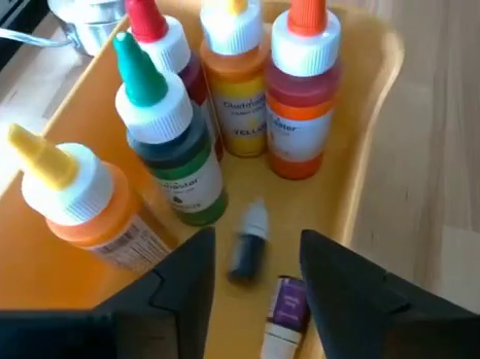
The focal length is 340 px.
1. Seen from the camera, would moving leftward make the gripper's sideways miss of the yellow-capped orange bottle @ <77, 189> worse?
No.
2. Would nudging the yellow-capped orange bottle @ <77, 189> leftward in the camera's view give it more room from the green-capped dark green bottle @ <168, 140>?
Yes.
